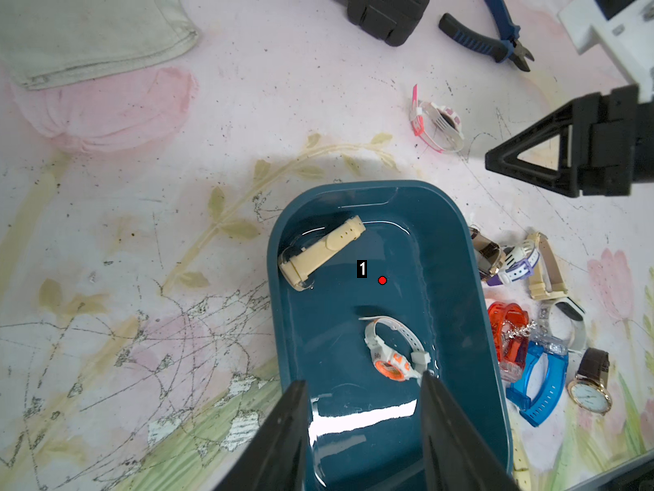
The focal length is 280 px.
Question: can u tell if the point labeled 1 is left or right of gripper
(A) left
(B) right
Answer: (B)

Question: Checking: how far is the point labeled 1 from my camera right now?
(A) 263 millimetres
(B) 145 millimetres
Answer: (A)

